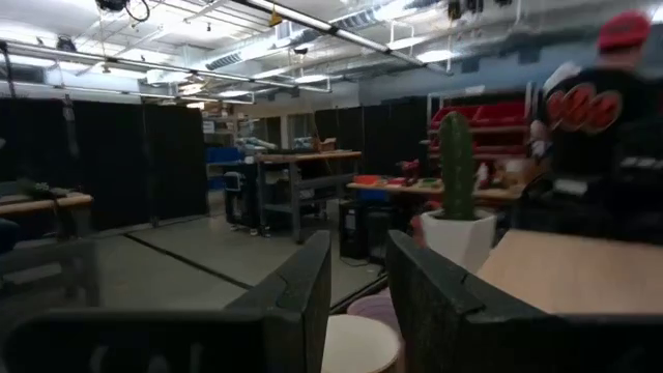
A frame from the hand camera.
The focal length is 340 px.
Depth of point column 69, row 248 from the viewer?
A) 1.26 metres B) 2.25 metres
B

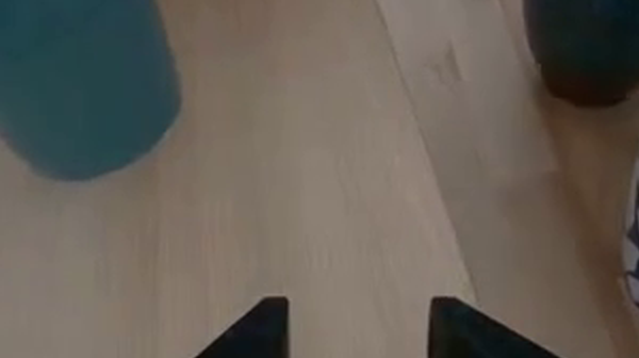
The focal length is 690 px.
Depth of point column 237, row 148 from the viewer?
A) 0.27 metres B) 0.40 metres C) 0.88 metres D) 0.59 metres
A

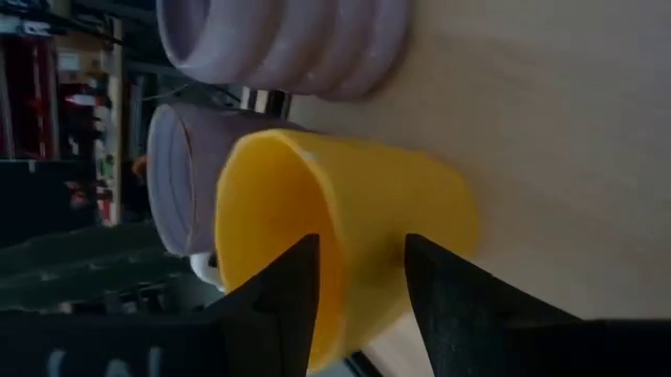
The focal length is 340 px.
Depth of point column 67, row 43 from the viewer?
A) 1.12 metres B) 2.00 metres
B

